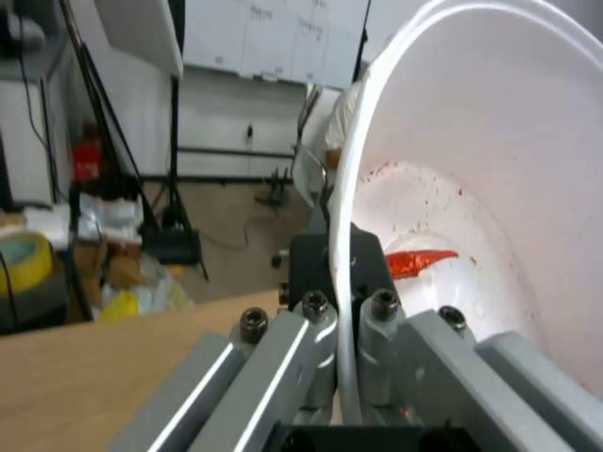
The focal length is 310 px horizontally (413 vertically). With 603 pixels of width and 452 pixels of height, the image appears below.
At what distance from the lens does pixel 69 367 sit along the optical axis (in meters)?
0.47

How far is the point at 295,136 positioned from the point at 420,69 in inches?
120.79

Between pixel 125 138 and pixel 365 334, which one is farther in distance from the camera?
pixel 125 138

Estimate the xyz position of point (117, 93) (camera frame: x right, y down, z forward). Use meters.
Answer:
(-1.434, -0.776, 2.332)

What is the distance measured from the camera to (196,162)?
109.83 inches

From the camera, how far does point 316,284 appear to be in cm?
11.2

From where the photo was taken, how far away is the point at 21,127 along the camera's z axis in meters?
1.25

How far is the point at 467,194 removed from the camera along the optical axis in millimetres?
228

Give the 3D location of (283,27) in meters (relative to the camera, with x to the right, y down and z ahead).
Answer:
(-0.156, -1.259, 2.558)

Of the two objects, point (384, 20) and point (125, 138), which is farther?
point (384, 20)

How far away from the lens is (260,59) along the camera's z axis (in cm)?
254.1

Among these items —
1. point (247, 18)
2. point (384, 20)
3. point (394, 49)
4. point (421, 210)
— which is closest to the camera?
point (394, 49)

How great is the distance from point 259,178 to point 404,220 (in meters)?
3.02

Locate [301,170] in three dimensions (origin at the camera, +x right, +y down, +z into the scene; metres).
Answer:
(-0.001, -0.289, 2.088)

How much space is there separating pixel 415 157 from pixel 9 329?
86.3 centimetres

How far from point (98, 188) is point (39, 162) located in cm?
73.9

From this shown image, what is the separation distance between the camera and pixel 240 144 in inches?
115.28

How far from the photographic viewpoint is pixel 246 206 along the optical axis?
2859mm

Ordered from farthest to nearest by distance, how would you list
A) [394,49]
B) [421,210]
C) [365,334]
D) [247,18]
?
1. [247,18]
2. [421,210]
3. [394,49]
4. [365,334]

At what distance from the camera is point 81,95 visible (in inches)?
86.69

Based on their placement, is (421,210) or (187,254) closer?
(421,210)

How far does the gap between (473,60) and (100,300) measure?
1702mm

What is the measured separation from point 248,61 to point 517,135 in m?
2.55
